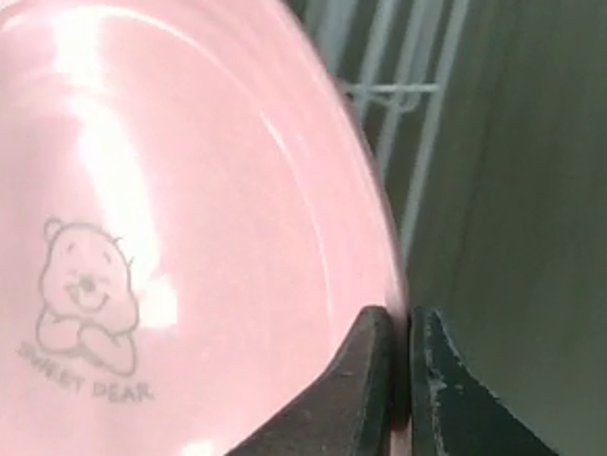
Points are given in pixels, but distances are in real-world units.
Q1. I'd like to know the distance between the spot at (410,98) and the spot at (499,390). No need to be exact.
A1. 6 inches

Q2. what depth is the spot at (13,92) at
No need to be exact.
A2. 9 inches

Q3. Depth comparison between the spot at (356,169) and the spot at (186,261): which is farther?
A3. the spot at (186,261)

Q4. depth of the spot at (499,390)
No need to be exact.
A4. 13 inches

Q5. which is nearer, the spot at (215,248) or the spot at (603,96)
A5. the spot at (215,248)

